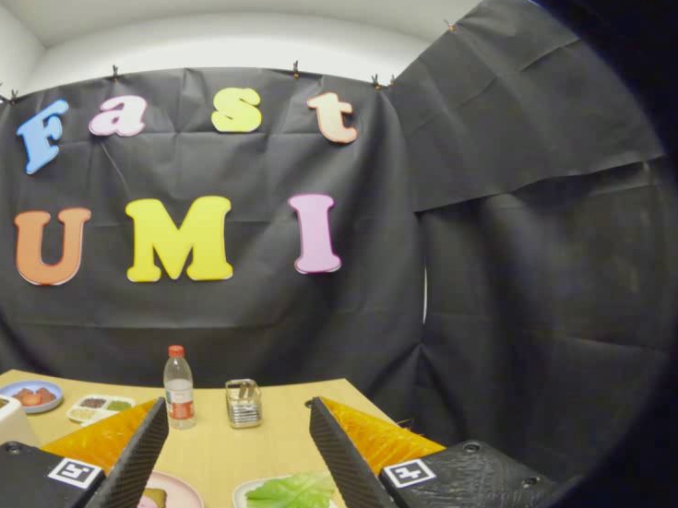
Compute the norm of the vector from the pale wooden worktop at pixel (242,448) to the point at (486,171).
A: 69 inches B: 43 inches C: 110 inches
B
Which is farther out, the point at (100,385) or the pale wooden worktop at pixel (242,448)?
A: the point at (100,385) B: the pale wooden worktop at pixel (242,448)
A
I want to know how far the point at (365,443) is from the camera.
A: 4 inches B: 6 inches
A
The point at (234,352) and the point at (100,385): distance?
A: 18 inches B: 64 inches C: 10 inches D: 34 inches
A
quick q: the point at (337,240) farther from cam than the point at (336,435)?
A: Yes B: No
A
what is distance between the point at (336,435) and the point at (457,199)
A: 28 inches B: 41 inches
B
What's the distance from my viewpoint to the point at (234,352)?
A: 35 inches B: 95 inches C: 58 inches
A
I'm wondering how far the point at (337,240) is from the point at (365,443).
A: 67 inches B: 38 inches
B
